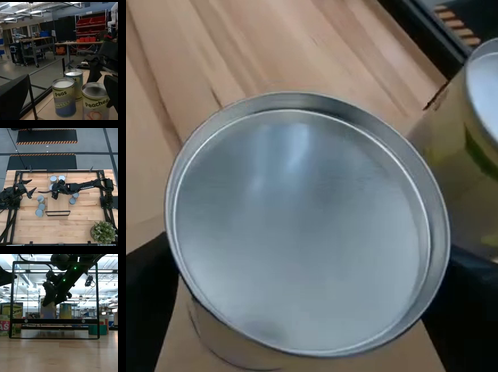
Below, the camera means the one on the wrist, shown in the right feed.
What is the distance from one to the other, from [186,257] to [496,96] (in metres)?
0.114

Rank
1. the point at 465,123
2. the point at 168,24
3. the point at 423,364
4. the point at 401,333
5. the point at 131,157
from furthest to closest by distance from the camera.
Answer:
the point at 168,24 > the point at 131,157 > the point at 423,364 > the point at 465,123 > the point at 401,333

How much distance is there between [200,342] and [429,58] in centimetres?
31.2

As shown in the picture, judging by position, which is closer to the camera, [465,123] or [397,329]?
[397,329]

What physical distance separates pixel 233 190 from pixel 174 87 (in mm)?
211

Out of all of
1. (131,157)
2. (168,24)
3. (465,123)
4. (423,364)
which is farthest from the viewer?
(168,24)

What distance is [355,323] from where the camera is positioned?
80 mm

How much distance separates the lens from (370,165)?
10.1 centimetres

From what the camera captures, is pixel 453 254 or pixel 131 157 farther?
pixel 131 157

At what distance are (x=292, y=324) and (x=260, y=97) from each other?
57 mm

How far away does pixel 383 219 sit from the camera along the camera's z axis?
0.308 feet

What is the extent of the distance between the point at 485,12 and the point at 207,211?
2.282 meters

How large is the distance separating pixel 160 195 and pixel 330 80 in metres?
0.168

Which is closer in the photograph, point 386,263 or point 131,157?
point 386,263

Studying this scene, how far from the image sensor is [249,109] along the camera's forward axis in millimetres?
97

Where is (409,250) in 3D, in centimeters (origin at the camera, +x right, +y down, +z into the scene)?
(2.3, 1.5, 9.1)

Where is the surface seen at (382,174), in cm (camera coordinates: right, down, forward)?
(1.8, -0.3, 10.0)

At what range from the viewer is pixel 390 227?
0.093m

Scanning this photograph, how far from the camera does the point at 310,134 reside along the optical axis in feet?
0.330

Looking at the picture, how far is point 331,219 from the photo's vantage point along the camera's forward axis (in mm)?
91

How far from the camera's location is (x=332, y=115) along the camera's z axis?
104 millimetres

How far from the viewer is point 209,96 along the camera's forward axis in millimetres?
271

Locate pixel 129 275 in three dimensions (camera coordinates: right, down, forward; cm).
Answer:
(-3.8, 1.8, 7.1)
